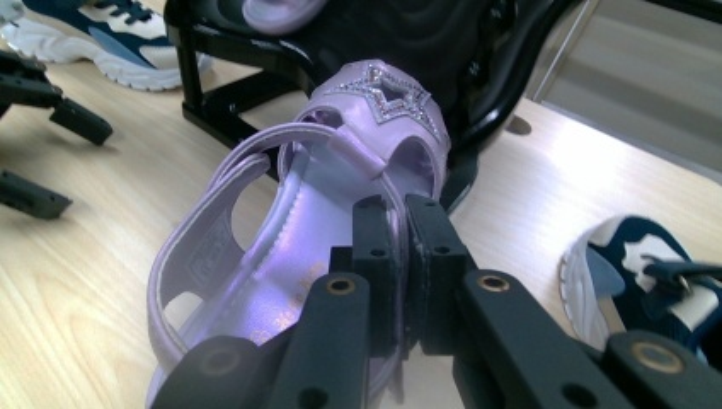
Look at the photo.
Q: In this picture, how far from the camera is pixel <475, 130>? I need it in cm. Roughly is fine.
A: 20 centimeters
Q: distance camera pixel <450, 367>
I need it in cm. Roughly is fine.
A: 23 centimeters
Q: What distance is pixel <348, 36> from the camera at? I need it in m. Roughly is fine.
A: 0.25 meters
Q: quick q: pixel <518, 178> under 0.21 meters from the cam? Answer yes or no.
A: no
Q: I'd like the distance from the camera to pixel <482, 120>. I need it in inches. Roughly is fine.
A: 8 inches
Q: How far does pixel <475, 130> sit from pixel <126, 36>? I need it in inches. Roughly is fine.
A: 14 inches
